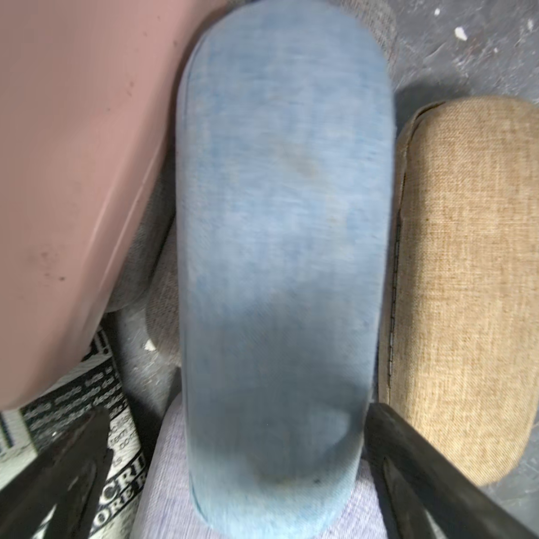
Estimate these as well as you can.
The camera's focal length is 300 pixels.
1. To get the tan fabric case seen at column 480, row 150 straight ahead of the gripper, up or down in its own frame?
Go up.
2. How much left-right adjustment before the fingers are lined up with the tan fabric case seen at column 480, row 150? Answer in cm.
9.1 cm right, approximately.
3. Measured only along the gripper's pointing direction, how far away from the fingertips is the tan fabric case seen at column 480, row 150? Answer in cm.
Still 5.5 cm.
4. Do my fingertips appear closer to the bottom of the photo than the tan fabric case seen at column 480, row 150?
Yes.
